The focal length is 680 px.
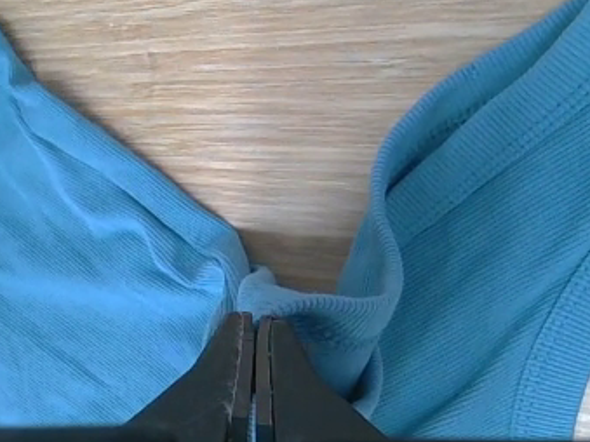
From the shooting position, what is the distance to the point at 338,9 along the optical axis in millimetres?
233

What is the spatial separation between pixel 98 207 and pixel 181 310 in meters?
0.056

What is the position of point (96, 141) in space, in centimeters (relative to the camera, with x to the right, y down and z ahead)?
(-8.1, -3.2, 27.7)

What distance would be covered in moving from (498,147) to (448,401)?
8.6 centimetres

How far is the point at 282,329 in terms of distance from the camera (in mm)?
129

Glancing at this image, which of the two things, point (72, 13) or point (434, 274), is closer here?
point (434, 274)

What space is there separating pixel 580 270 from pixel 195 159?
5.67 inches

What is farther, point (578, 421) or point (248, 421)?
point (578, 421)

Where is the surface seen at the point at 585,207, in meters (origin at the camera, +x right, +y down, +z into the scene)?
(0.086, -0.004, 0.205)

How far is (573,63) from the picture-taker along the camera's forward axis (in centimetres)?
19.7

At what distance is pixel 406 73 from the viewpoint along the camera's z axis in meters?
0.227

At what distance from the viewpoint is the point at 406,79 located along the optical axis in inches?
8.94

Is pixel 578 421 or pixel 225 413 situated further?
pixel 578 421

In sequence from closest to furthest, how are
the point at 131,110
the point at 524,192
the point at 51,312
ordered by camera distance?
1. the point at 524,192
2. the point at 131,110
3. the point at 51,312

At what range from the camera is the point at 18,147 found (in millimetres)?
298

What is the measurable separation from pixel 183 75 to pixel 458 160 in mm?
112

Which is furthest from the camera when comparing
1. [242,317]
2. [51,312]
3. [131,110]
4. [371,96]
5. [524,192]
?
[51,312]

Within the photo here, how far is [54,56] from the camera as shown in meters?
0.291

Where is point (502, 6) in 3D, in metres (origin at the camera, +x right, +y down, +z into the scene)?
(0.063, -0.065, 0.211)

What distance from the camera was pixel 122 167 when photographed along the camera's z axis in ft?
0.901

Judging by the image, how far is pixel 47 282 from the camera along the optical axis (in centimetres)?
29.6

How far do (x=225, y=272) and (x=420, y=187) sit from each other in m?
0.079

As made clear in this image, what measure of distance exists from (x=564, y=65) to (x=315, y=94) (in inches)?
3.23
